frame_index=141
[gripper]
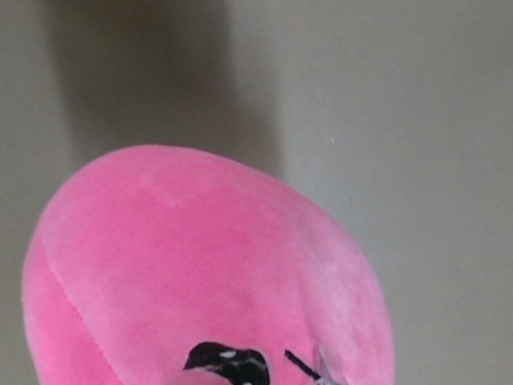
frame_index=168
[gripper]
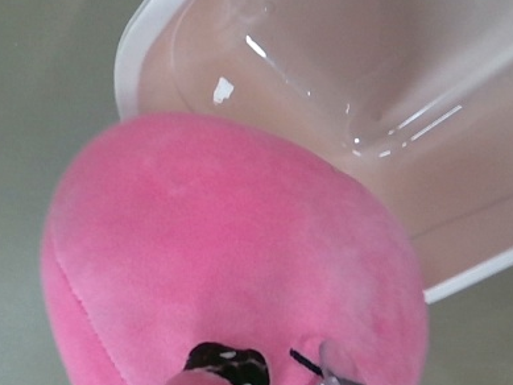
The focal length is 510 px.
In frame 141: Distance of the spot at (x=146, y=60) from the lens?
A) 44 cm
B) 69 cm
A

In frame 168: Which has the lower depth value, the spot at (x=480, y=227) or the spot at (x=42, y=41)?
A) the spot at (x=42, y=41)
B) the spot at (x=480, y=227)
B

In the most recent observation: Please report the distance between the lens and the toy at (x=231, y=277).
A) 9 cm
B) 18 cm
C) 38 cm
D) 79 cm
B

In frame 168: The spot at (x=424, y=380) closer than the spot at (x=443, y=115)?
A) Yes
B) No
B

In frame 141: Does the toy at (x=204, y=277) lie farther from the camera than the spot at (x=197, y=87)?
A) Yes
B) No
B

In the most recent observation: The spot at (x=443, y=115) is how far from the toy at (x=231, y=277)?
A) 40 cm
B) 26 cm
B

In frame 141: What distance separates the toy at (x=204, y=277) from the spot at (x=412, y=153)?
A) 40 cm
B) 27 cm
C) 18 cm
B

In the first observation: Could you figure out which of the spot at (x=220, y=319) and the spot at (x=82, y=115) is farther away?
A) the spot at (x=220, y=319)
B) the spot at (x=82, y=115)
B

